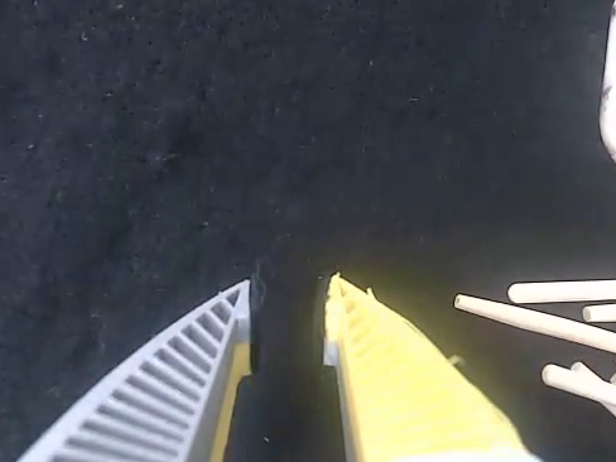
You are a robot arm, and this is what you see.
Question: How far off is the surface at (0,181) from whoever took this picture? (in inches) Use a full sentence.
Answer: The surface at (0,181) sits 6.0 in from the camera.

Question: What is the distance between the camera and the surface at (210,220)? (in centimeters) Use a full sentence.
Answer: Along the camera's viewing axis, the surface at (210,220) is 15.7 cm out.

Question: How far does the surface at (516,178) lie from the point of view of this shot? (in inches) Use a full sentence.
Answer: Relative to the camera, the surface at (516,178) sits at a depth of 6.6 in.

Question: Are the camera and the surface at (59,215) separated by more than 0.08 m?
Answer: yes

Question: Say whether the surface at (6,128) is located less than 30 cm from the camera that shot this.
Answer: yes

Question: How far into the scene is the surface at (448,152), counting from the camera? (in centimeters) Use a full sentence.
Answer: The surface at (448,152) has a depth from the camera of 16.8 cm.

